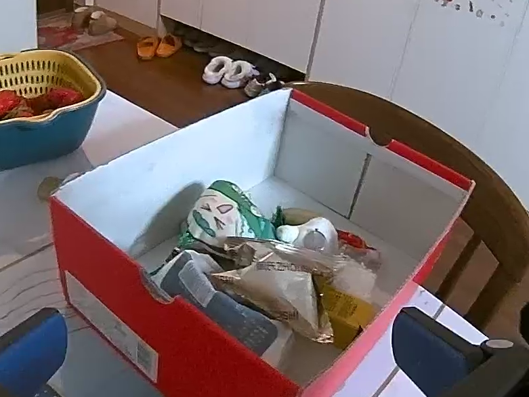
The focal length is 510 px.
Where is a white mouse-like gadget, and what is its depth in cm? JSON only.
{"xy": [314, 234], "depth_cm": 41.3}
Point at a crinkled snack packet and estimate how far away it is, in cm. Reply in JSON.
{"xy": [283, 289], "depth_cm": 33.9}
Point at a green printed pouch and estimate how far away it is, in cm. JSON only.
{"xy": [226, 210], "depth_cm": 40.5}
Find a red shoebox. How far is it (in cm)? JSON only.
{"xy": [182, 349], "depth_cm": 29.2}
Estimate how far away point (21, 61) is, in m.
0.588
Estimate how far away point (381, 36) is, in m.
1.954
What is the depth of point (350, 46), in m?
2.069
